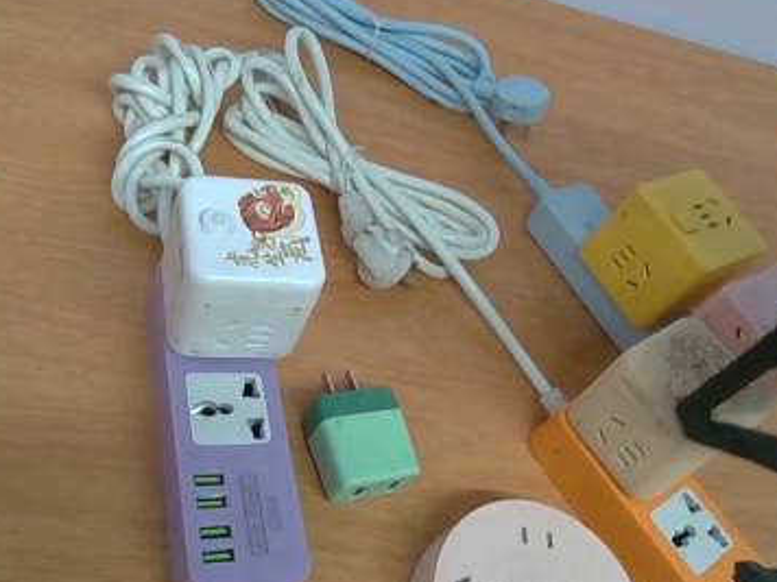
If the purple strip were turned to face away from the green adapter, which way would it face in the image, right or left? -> left
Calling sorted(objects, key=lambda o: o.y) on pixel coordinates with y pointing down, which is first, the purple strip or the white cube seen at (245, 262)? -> the white cube
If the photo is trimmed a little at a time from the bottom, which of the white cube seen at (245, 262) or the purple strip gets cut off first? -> the purple strip
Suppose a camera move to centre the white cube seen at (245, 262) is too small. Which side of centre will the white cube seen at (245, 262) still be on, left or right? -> left
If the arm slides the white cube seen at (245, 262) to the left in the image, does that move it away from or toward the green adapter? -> away from
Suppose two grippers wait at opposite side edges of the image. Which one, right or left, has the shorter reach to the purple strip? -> left
